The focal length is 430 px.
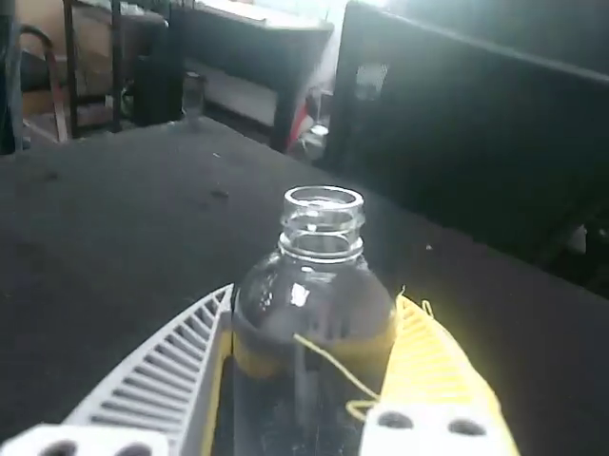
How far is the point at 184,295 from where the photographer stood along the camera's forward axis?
0.922 ft

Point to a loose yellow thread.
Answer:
(334,361)

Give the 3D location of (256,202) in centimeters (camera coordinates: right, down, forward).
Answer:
(-3.4, -1.9, 40.0)

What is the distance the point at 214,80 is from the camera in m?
2.109

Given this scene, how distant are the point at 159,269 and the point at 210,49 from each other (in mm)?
1907

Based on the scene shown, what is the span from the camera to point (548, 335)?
321 millimetres

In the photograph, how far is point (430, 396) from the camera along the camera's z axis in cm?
8.7

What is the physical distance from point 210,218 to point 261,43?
172.1cm

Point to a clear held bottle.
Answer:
(314, 295)

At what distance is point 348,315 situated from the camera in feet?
0.338

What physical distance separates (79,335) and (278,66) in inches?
72.87

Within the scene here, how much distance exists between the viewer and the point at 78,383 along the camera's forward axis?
217mm

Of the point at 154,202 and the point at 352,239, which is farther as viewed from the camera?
the point at 154,202

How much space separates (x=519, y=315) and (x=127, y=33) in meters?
1.837

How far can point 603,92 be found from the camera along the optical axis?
0.456 m

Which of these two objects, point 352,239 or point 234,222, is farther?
point 234,222

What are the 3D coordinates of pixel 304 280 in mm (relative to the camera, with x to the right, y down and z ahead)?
(3, 14, 107)

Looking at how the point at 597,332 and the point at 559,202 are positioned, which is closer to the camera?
the point at 597,332

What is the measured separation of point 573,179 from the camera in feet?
1.697
